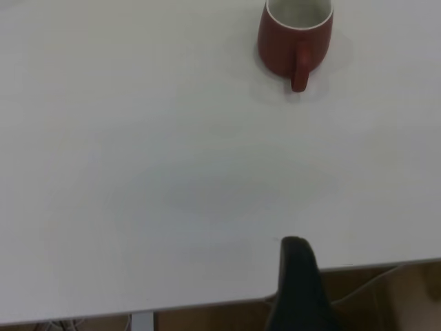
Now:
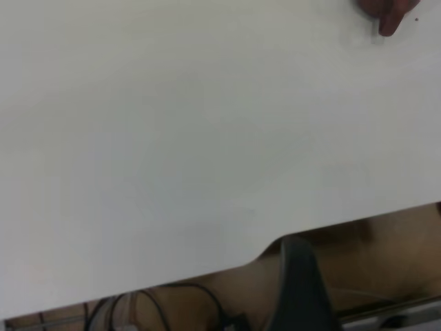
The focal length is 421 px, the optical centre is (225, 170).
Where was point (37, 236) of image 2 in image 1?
[47, 237]
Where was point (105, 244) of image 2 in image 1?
[116, 254]
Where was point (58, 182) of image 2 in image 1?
[81, 185]
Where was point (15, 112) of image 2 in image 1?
[53, 115]
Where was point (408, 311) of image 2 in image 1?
out of view
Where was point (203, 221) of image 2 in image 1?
[223, 242]
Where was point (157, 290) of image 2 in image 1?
out of view
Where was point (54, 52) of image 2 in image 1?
[102, 67]
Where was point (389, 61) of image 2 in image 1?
[431, 108]
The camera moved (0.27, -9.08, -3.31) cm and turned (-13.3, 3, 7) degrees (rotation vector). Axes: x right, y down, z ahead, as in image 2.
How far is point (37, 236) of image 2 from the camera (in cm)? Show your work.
In image 1: (47, 237)
Lens distortion: small
With the camera's turn undone = (47, 237) rotated by (13.3, -3, -7) degrees = (27, 162)
Parallax in y = 162 − 236 = -74 px
Pixels from centre = 162 − 170 = -8 px
Depth = (focal length × move down − pixels from centre × move ahead) / parallax = (421 × (-9.08) − (-8) × (-3.31)) / (-74) = (-3822.68 − 26.48) / (-74) = -3849.16 / (-74) = 52.0 cm
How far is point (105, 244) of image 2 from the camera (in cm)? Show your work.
In image 1: (116, 254)
Lens distortion: small
With the camera's turn undone = (116, 254) rotated by (13.3, -3, -7) degrees = (100, 170)
Parallax in y = 170 − 244 = -74 px
Pixels from centre = 170 − 170 = 0 px
Depth = (focal length × move down − pixels from centre × move ahead) / parallax = (421 × (-9.08) − 0 × (-3.31)) / (-74) = (-3822.68 − 0) / (-74) = -3822.68 / (-74) = 51.7 cm
